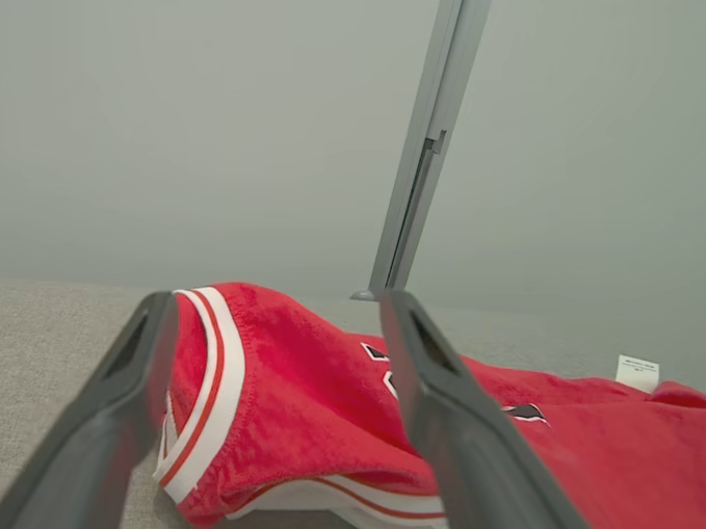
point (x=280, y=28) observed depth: 61cm.
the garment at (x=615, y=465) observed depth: 31cm.
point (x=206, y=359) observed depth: 24cm.
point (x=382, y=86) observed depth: 68cm.
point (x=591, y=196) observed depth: 84cm.
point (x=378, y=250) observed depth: 78cm.
